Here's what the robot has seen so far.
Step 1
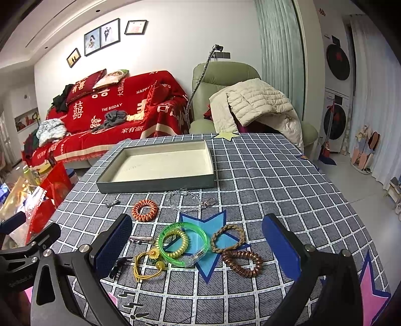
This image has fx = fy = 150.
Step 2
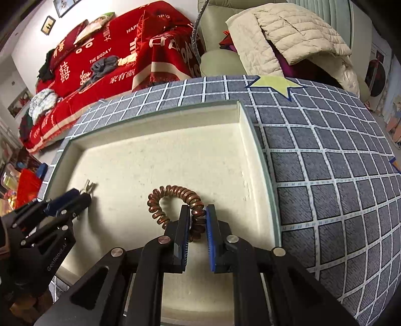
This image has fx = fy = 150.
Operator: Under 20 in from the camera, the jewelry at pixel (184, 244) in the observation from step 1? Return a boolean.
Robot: True
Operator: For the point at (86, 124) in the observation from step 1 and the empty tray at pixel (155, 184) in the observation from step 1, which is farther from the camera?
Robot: The point at (86, 124) in the observation from step 1.
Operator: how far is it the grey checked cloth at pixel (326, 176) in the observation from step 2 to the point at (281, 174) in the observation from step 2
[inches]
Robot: About 2.3 in.
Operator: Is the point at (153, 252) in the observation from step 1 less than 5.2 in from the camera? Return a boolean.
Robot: False
